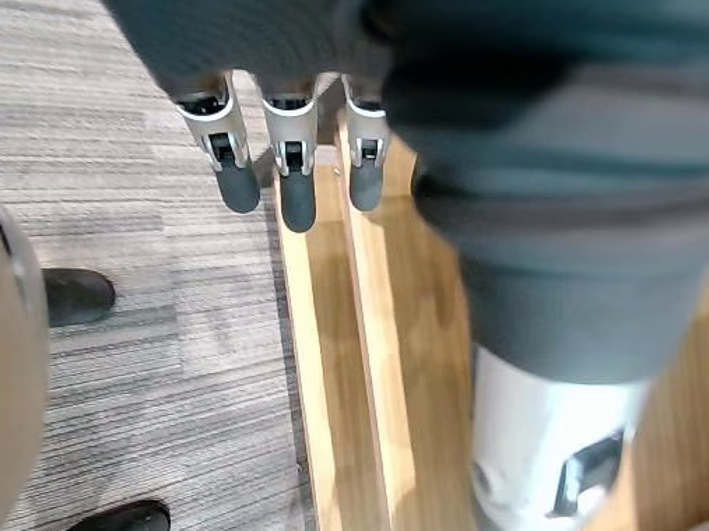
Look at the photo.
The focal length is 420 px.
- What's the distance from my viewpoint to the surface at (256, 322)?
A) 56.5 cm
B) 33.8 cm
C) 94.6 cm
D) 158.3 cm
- A)
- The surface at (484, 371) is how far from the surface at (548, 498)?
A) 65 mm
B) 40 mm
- B)
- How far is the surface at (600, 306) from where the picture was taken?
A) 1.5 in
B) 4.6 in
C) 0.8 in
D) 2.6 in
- D)
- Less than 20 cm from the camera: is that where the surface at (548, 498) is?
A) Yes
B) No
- A)
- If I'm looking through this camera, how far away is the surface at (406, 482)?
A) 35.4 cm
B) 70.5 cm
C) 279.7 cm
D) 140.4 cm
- A)
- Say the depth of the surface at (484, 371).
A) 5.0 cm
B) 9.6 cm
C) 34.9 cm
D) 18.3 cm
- B)
